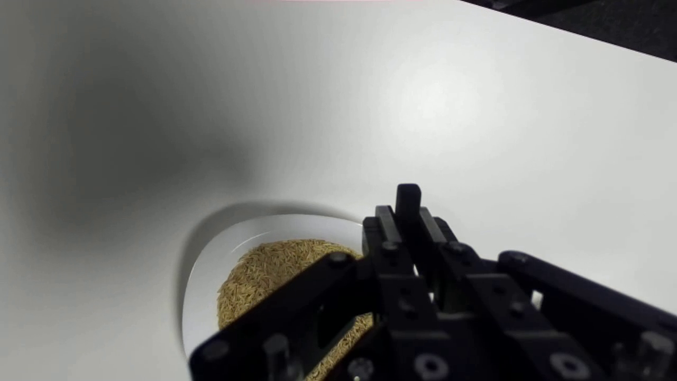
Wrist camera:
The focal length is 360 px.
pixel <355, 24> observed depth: 0.30 m
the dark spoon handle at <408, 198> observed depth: 0.16 m
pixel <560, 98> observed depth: 0.34 m
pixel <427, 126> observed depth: 0.33 m
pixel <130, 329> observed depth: 0.35 m
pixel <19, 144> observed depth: 0.30 m
